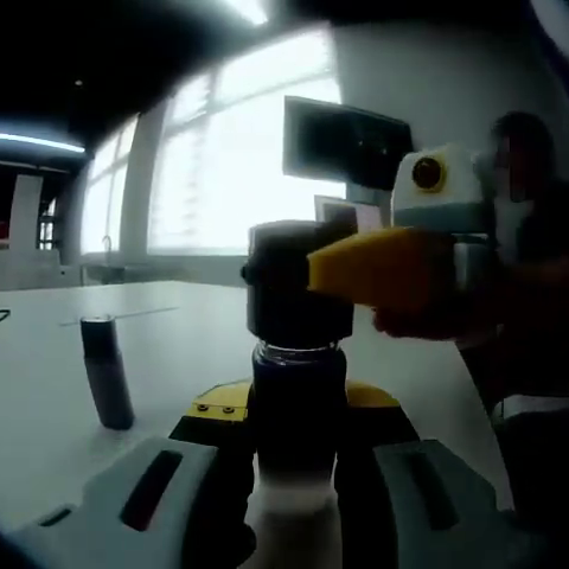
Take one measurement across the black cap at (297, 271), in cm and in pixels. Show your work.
Physical size ≈ 3.9 cm
Edge pixels: (297, 222), (297, 347)
Size in the image = 347 − 222 = 125 px
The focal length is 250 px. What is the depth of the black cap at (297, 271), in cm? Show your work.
Distance = focal length × physical size / size in the image = 250 × 3.9 / 125 = 7.8 cm
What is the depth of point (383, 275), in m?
0.06
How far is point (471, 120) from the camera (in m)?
0.83
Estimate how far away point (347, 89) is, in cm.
116.7
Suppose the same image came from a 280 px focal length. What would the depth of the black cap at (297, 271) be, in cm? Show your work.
Distance = focal length × physical size / size in the image = 280 × 3.9 / 125 = 8.7 cm
